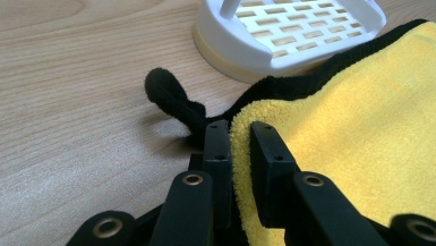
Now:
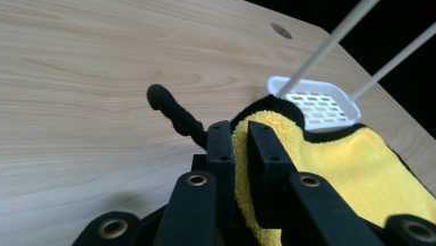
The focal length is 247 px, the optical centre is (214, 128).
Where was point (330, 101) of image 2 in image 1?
[333, 7]
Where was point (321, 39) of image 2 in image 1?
out of view
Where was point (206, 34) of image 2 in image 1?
out of view
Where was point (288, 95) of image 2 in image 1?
[257, 9]
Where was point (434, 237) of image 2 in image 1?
on the gripper
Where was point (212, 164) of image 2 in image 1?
on the gripper
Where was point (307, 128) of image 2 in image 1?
[292, 61]
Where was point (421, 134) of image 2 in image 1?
out of view
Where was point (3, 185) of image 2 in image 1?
out of view
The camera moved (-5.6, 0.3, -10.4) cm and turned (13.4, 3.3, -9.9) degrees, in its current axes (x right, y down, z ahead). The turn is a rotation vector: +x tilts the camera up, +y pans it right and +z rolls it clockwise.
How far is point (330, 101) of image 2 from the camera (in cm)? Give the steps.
In image 1: (333, 7)
Lens distortion: small
Without the rotation = (333, 7) rotated by (-13.4, -3.3, 9.9) degrees = (321, 93)
Shift in x = 321 - 330 = -9 px, too small to triangulate
Depth ≈ 33.4 cm
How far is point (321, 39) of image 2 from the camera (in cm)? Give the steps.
In image 1: out of view, so can't triangulate
Depth ≈ 57.9 cm
